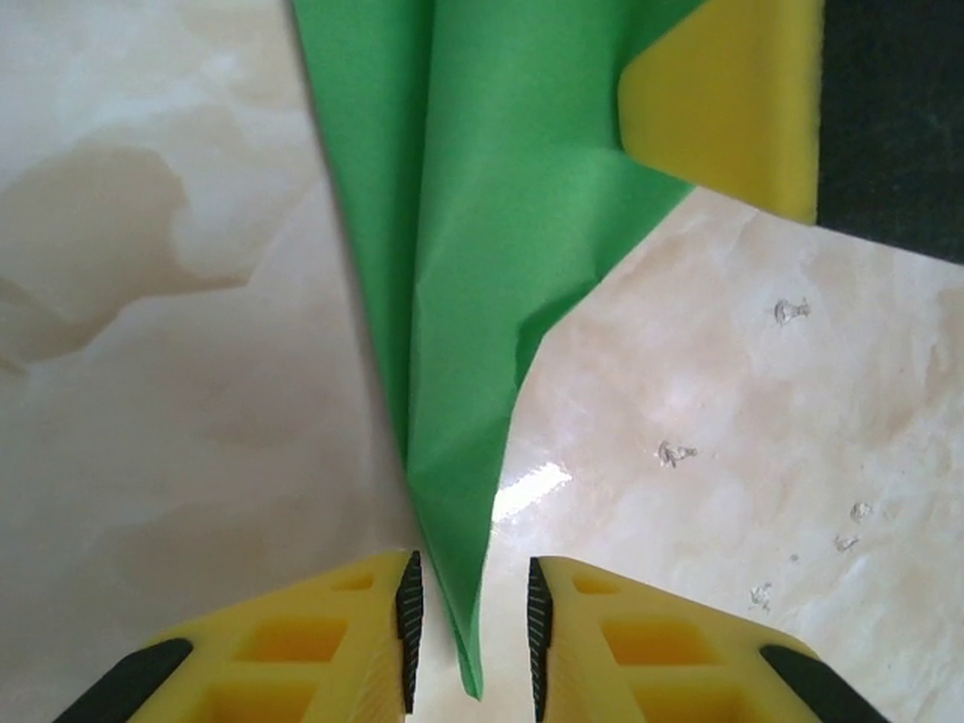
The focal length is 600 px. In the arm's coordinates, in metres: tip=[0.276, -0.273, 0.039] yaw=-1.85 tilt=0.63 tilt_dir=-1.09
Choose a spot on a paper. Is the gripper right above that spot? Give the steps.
Paper: at (452, 497)
Where the gripper would land: (425, 542)
Error right in the image: about 0.005 m
Error up in the image: about 0.009 m
Image right, in the arm's axes = (cos(yaw), sin(yaw)) = (cos(-1.85), sin(-1.85)) = (-0.276, -0.961)
Image up, in the arm's axes = (-sin(yaw), cos(yaw)) = (0.961, -0.276)
Move = error right * image right + error up * image up = 0.005 * (-0.276, -0.961) + 0.009 * (0.961, -0.276) = (0.007, -0.007) m
New position = tip + move = (0.276, -0.273) + (0.007, -0.007) = (0.283, -0.280) m
Length of the move = sqrt(0.007^2 + (-0.007)^2) = 0.010 m
Lined up (within 0.02 m)? 0.010 < 0.02, so yes
